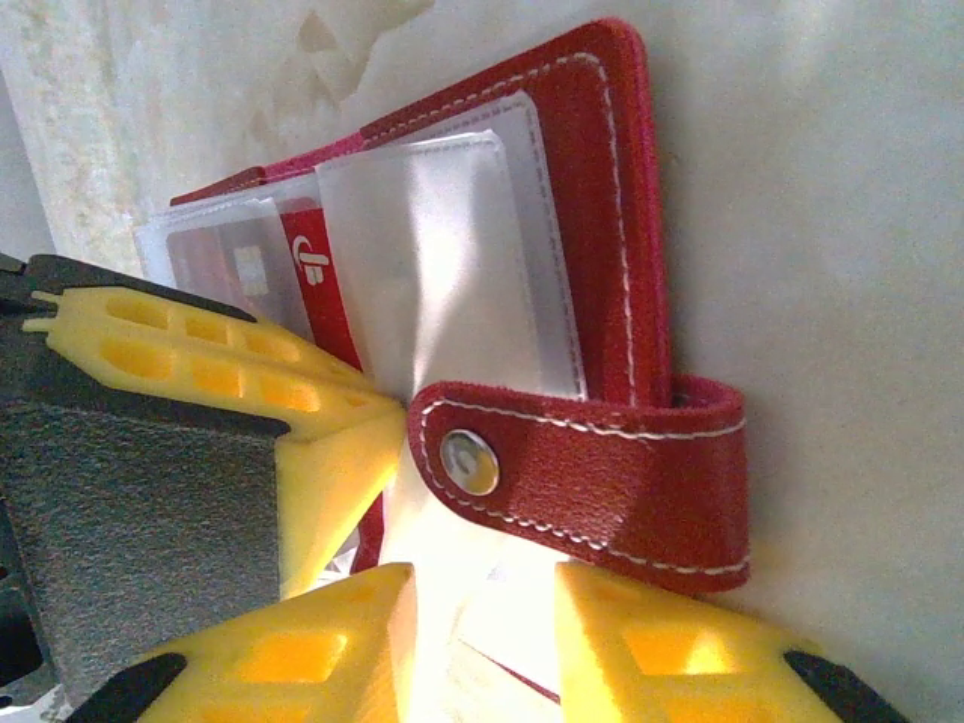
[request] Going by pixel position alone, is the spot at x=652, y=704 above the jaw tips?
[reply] no
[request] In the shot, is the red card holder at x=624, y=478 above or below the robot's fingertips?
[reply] above
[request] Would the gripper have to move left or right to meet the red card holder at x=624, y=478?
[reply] right
